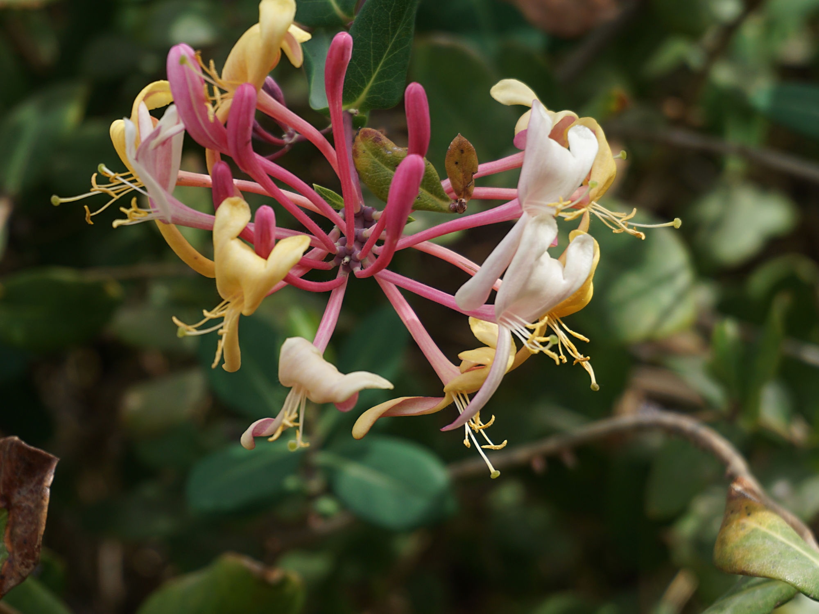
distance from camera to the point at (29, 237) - 0.33m.
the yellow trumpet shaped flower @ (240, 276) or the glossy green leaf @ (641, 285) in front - The yellow trumpet shaped flower.
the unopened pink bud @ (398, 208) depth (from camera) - 0.15m.
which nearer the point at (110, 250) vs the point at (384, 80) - The point at (384, 80).
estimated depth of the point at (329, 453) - 0.27m.
